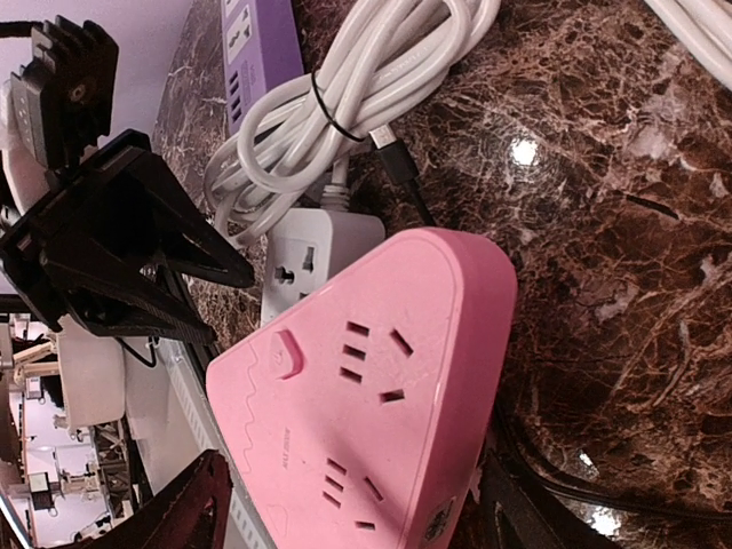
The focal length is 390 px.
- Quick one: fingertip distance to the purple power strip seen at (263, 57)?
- 9 inches, roughly.
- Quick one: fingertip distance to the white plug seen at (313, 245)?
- 4 inches, roughly.
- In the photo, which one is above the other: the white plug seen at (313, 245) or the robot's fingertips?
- In the photo, the white plug seen at (313, 245) is above the robot's fingertips.
